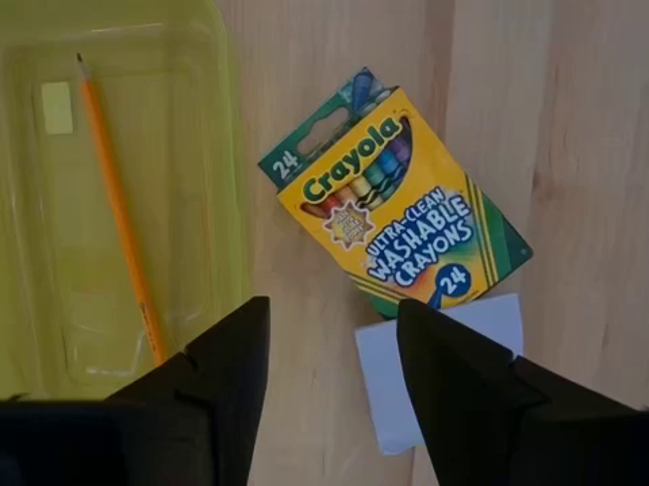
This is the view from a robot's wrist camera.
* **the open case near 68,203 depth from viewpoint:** 218 mm
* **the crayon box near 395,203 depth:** 200 mm
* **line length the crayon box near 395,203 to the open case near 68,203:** 165 mm
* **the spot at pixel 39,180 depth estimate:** 216 mm
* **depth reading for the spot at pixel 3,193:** 216 mm
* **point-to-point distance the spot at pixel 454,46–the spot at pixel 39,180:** 218 mm
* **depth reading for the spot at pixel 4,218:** 218 mm
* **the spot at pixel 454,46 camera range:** 214 mm
